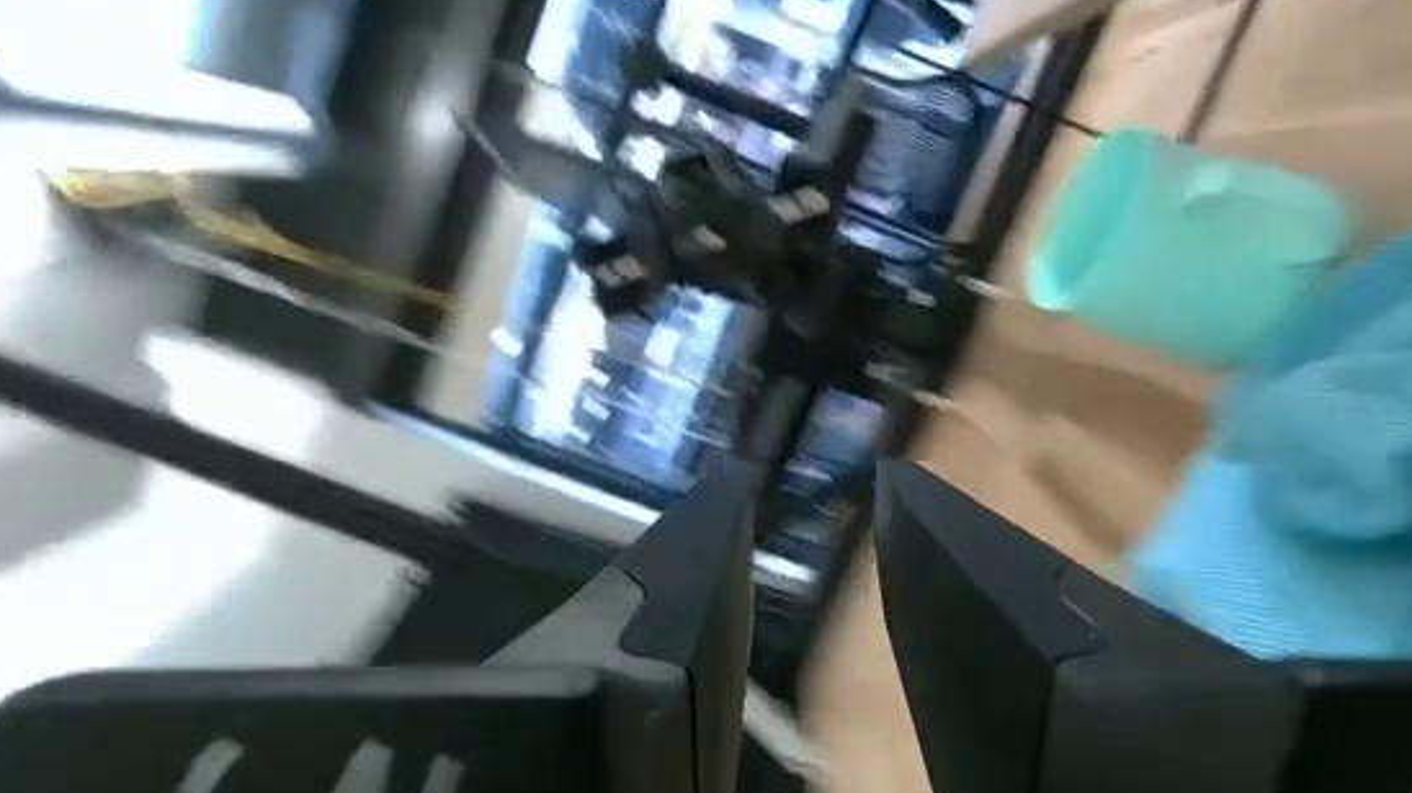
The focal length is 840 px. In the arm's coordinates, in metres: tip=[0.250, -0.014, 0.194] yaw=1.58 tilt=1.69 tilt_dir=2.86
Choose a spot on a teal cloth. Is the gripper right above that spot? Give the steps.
Teal cloth: at (1348, 541)
Going straight down, the gripper lands: right of the image
Error right in the image ~ 0.024 m (measured parallel to the ground, though from here the point appears left of the landing spot)
Error up in the image ~ 0.122 m
Image right, in the arm's axes = (cos(yaw), sin(yaw)) = (cos(1.58), sin(1.58)) = (-0.009, 1.000)
Image up, in the arm's axes = (-sin(yaw), cos(yaw)) = (-1.000, -0.009)
Move = error right * image right + error up * image up = 0.024 * (-0.009, 1.000) + 0.122 * (-1.000, -0.009) = (-0.122, 0.023) m
Target = tip + move = (0.250, -0.014) + (-0.122, 0.023) = (0.128, 0.009) m
Distance to move = sqrt((-0.122)**2 + 0.023**2) = 0.124 m
Lined up (within 0.02 m)? 0.124 >= 0.02, so no
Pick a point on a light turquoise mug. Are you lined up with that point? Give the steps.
Light turquoise mug: at (1194, 240)
Going straight down, the gripper lands: right of the image
Error right in the image ~ 0.109 m (measured parallel to the ground, though from here the point appears left of the landing spot)
Error up in the image ~ 0.209 m
Image right, in the arm's axes = (cos(yaw), sin(yaw)) = (cos(1.58), sin(1.58)) = (-0.009, 1.000)
Image up, in the arm's axes = (-sin(yaw), cos(yaw)) = (-1.000, -0.009)
Move = error right * image right + error up * image up = 0.109 * (-0.009, 1.000) + 0.209 * (-1.000, -0.009) = (-0.210, 0.107) m
Target = tip + move = (0.250, -0.014) + (-0.210, 0.107) = (0.040, 0.093) m
Distance to move = sqrt((-0.210)**2 + 0.107**2) = 0.236 m
Lined up (within 0.02 m)? 0.236 >= 0.02, so no
